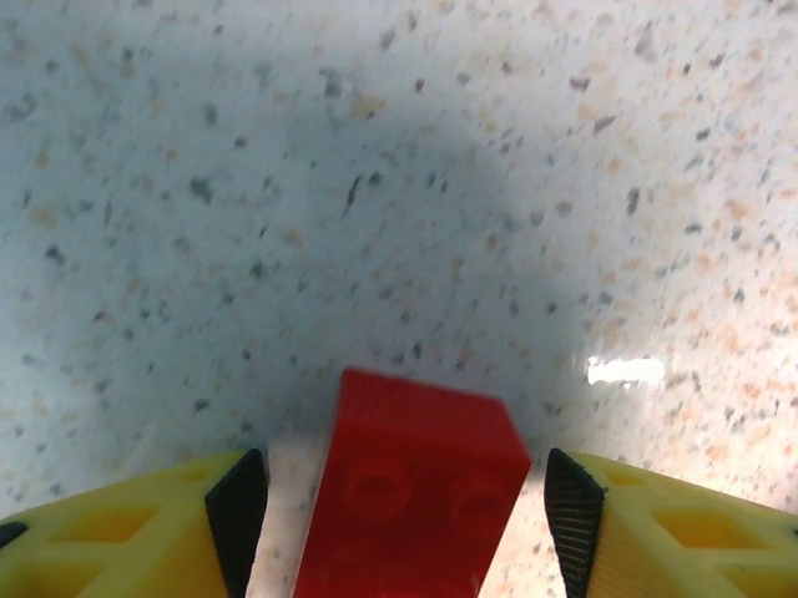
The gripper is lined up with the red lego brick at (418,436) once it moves 0.2 cm to the right and 2.0 cm up.
